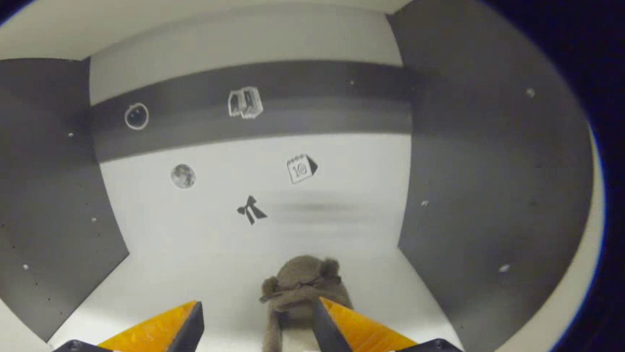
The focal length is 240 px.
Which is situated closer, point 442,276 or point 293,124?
point 442,276

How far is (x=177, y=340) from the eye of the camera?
0.225 ft

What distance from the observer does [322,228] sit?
0.353 metres

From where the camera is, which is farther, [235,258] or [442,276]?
[235,258]

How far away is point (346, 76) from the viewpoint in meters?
0.306

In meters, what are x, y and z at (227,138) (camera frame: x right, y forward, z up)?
(-0.114, 0.303, 0.062)

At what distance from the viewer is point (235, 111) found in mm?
297

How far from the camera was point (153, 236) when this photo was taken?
12.33 inches

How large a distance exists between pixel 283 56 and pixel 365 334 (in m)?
0.349

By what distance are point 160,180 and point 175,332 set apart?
0.289 metres

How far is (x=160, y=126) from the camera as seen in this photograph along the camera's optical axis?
11.03 inches

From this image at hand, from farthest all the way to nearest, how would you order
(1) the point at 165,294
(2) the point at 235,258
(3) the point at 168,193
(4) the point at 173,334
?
1. (2) the point at 235,258
2. (3) the point at 168,193
3. (1) the point at 165,294
4. (4) the point at 173,334

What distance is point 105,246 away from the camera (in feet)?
0.817

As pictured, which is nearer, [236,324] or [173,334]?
[173,334]

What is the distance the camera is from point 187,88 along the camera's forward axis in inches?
10.88

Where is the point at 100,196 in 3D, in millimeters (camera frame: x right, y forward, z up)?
(-341, 262, -20)

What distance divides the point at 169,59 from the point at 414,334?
52.0 cm

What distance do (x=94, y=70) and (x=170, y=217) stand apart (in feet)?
1.126

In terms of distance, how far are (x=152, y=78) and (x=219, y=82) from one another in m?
0.110

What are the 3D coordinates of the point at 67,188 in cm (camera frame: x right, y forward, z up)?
(-33.5, 18.9, 0.2)

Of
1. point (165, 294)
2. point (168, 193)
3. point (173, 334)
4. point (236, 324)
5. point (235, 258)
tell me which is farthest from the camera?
point (235, 258)

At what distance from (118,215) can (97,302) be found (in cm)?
18.1

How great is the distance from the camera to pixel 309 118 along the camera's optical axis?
1.032 ft
